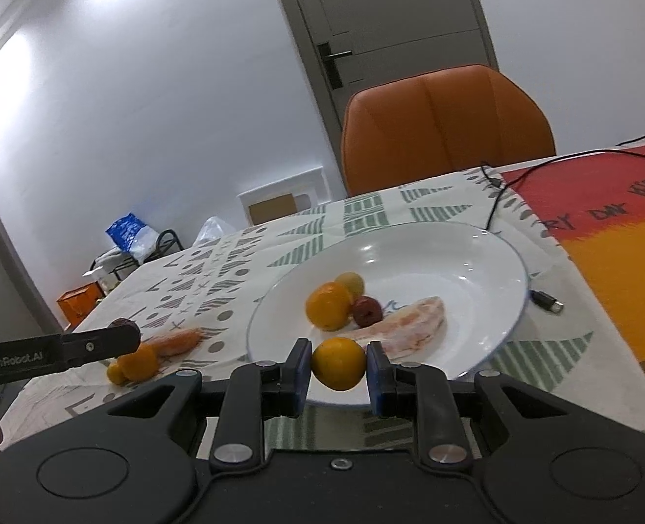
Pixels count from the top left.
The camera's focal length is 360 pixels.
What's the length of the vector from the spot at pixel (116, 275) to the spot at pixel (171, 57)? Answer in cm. 131.6 centimeters
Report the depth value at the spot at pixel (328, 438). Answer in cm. 20.1 centimeters
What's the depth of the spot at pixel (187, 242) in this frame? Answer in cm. 198.9 centimeters
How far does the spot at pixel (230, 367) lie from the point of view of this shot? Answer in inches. 11.5 inches
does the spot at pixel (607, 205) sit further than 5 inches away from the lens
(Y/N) Y
